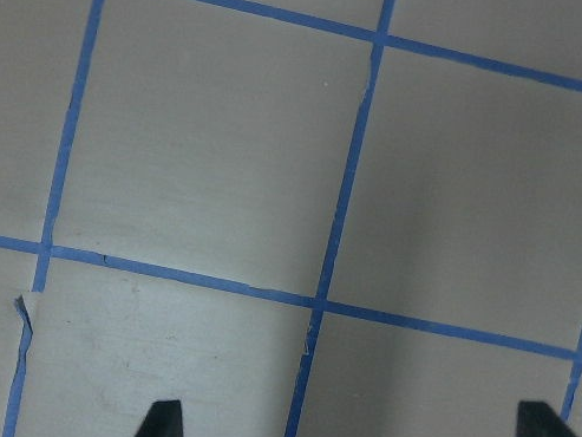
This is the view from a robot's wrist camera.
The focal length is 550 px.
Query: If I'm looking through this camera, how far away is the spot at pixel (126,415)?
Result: About 0.485 m.
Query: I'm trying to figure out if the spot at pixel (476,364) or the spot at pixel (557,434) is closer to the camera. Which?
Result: The spot at pixel (557,434).
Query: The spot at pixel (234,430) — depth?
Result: About 0.488 m.
